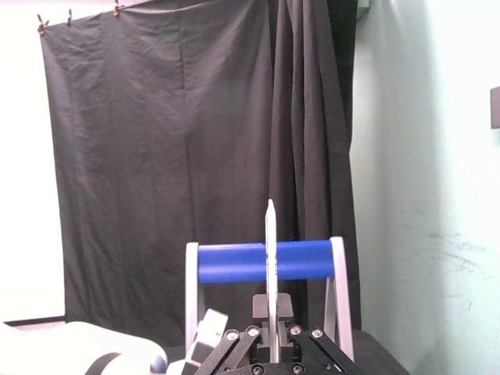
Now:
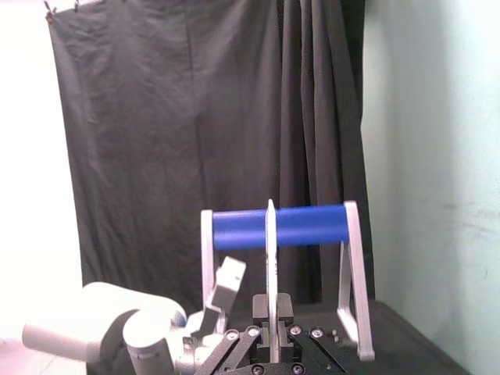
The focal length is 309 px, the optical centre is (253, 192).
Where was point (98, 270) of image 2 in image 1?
[81, 287]
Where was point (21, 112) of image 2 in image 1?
[8, 123]
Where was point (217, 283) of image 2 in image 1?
[197, 339]
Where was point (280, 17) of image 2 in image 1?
[273, 41]
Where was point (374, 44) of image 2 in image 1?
[364, 71]
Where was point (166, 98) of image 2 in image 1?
[157, 116]
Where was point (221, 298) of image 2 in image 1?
[201, 353]
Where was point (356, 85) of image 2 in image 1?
[346, 112]
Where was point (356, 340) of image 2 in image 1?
out of view
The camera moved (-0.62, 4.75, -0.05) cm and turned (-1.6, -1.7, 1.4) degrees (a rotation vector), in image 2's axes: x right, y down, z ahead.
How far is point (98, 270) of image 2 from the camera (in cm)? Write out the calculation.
In image 1: (81, 287)
Lens distortion: small
Corrected for the turn = (81, 287) rotated by (1.6, 1.7, -1.4) degrees = (96, 280)
Disparity in y = 280 - 270 = 10 px
Pixels from centre = 280 - 192 = 88 px
Depth = (focal length * move down - pixels from centre * move ahead) / disparity = (309 * 4.75 - 88 * (-0.05)) / 10 = (1467.75 - (-4.4)) / 10 = 1472.15 / 10 = 147.2 cm
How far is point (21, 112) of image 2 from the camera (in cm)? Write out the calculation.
In image 1: (8, 123)
Lens distortion: small
Corrected for the turn = (8, 123) rotated by (1.6, 1.7, -1.4) degrees = (19, 121)
Disparity in y = 121 - 112 = 9 px, too small to triangulate
Estimated depth ~ 153.4 cm
